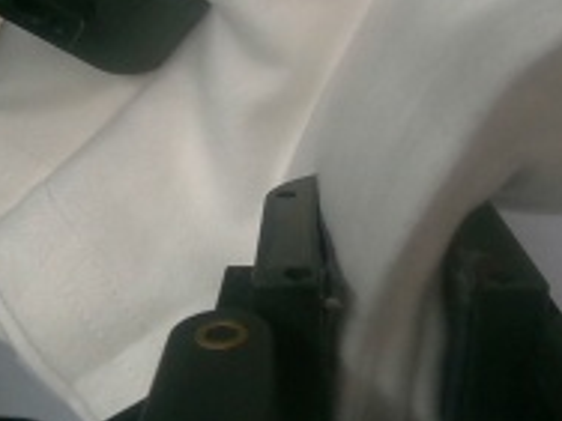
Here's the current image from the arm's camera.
Input: Can you tell me which is farther away, the point at column 279, row 237 or the point at column 219, row 186?
Output: point at column 219, row 186
Input: Is the point at column 46, row 43 farther from the camera than the point at column 485, row 37? True or false?
Output: True
Input: The point at column 177, row 219 or the point at column 405, row 186: which one is nearer the camera?
Output: point at column 405, row 186
Input: How far into the scene is the point at column 452, row 240, counting from the camera in centimeters? Leave out the unit.
Output: 8.0
Input: Work out how far the point at column 452, row 240 is from the point at column 219, row 186. Answer in centimeters. Leave out the unit.
Output: 4.1
